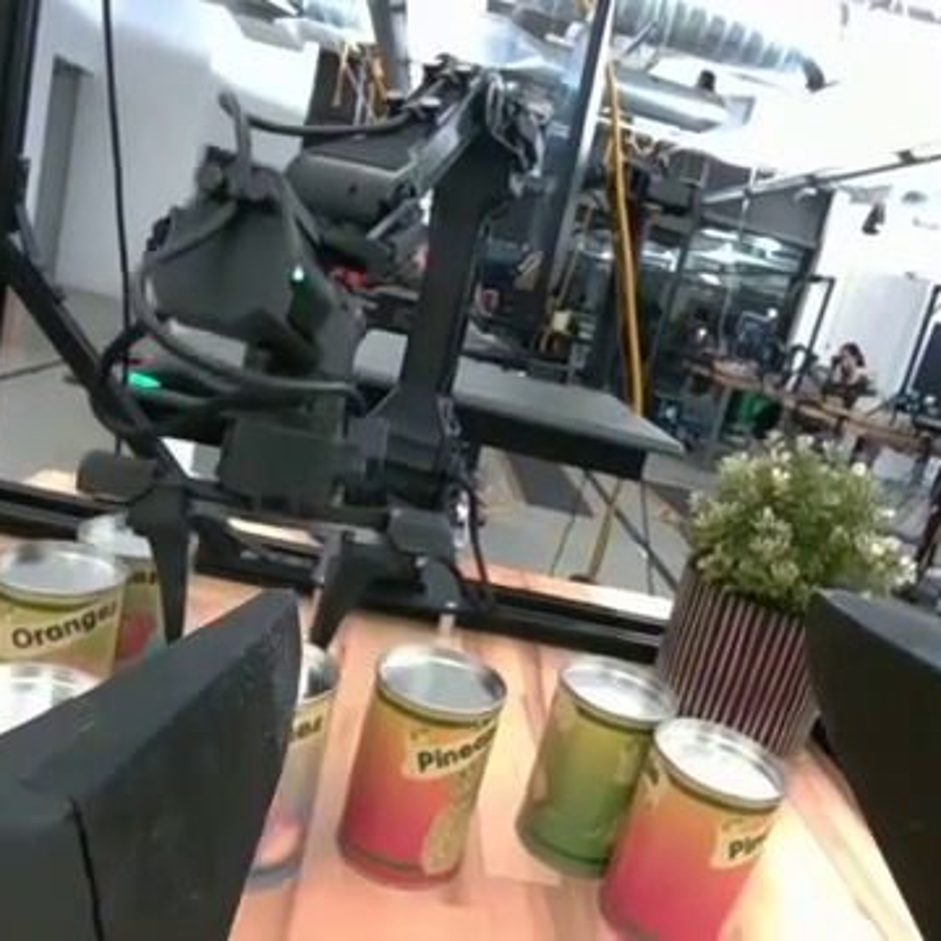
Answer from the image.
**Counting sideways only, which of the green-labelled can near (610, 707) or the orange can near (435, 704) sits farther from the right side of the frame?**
the orange can

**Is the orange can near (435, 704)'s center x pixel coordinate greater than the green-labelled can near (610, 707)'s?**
no

